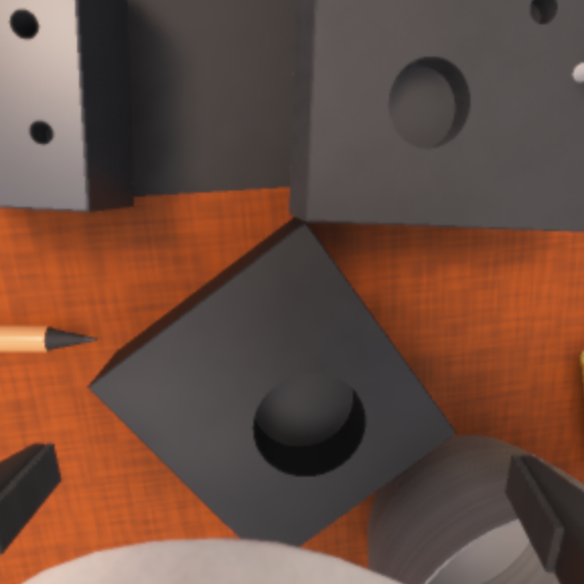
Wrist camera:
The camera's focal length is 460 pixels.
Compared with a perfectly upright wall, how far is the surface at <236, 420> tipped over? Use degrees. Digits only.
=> 90
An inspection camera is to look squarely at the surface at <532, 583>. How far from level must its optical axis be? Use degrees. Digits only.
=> 13
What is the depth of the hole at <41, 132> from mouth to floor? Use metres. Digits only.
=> 0.009
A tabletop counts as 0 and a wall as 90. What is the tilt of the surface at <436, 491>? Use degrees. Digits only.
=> 83
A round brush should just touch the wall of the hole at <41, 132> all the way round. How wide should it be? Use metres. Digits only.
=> 0.005
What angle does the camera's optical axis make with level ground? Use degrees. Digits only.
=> 77
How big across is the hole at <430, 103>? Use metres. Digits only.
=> 0.022
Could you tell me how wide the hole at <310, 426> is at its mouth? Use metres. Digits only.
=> 0.038
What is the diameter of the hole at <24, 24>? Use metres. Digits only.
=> 0.006
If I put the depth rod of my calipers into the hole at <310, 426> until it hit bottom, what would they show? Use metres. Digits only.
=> 0.020
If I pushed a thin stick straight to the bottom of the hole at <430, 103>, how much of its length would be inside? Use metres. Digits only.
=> 0.009
